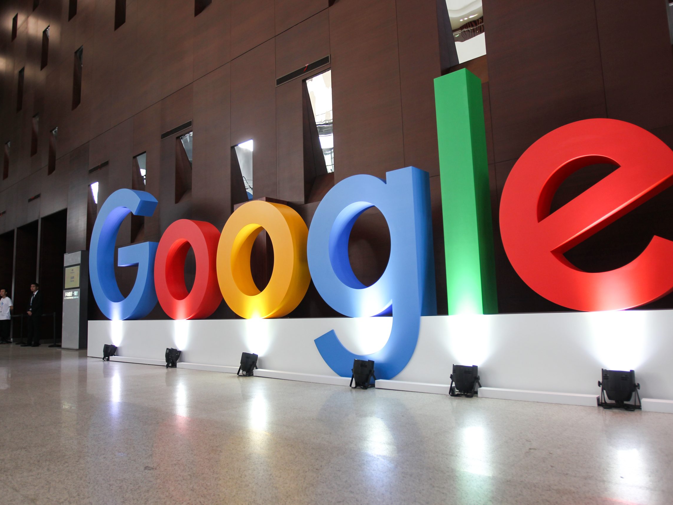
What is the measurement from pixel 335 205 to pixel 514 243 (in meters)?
2.01

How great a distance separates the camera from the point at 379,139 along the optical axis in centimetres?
602

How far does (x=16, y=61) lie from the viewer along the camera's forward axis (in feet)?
50.6

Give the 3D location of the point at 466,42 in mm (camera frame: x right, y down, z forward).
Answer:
(1627, -2640, 5849)

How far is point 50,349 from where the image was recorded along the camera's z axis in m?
10.5

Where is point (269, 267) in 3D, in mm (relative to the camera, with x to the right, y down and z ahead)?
(-1039, 233, 7204)

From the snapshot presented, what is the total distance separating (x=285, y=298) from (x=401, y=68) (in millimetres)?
3223

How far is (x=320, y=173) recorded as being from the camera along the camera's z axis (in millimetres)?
7046

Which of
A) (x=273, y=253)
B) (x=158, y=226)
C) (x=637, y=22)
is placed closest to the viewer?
(x=637, y=22)

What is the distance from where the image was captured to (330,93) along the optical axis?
692 centimetres

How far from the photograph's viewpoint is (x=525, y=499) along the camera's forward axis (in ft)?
5.84

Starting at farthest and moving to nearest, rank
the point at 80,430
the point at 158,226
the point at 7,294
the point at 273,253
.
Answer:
the point at 7,294, the point at 158,226, the point at 273,253, the point at 80,430

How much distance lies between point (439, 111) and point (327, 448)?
328cm

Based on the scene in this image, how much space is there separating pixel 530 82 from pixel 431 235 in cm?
195

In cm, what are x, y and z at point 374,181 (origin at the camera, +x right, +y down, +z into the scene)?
(40, -75, 490)

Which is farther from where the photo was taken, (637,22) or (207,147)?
(207,147)

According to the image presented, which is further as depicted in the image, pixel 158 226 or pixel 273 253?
pixel 158 226

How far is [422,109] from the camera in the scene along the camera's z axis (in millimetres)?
5660

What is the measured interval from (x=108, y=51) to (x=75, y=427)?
1043 centimetres

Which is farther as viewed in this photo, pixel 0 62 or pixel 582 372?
pixel 0 62

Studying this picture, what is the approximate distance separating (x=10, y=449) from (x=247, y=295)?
3526mm

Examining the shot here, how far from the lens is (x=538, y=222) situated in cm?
388

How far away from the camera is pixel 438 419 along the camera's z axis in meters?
3.12
